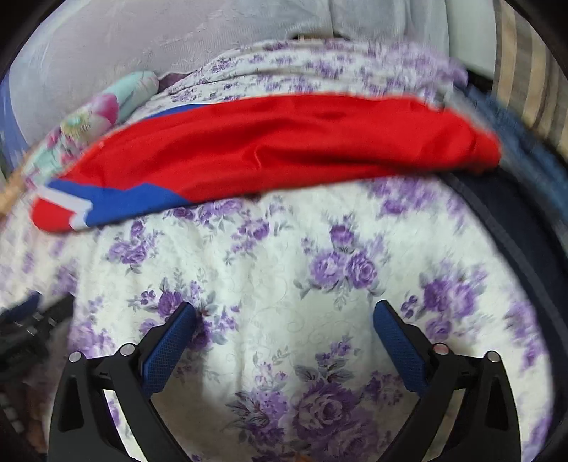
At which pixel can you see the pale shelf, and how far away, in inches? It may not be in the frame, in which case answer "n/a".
n/a

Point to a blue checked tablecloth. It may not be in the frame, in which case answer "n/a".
n/a

